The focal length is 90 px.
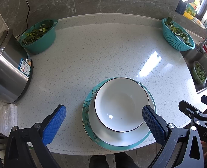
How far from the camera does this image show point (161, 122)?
7.1cm

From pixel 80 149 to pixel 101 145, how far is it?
8.3 cm

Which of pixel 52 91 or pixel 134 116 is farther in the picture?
pixel 52 91

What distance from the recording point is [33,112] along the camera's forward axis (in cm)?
25.2

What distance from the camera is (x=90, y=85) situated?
0.296 metres

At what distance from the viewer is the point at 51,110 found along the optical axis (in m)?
0.260

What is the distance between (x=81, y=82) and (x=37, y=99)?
0.181 m

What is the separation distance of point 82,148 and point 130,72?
0.295m

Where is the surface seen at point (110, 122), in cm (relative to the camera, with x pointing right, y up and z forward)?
(1.3, -7.6, 16.9)

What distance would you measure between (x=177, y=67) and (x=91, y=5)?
519mm

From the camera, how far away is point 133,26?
43.7 cm

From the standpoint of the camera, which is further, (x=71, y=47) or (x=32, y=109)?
(x=71, y=47)

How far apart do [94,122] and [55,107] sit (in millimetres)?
161

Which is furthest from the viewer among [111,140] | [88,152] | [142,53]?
[142,53]

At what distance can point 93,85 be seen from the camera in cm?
29.6

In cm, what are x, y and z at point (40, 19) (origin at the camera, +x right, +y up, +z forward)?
(-33.7, 34.1, 31.7)

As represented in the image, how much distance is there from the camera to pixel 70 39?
37.5 cm

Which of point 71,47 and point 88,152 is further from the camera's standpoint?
point 71,47

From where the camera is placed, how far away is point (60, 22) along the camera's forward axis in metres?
0.372

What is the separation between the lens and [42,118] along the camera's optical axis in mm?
248

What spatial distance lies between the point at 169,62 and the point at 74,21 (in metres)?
0.520

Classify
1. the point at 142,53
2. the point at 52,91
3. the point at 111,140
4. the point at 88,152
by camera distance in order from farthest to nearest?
the point at 142,53 → the point at 52,91 → the point at 88,152 → the point at 111,140

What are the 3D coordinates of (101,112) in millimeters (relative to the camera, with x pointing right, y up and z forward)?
(-4, -56, 175)
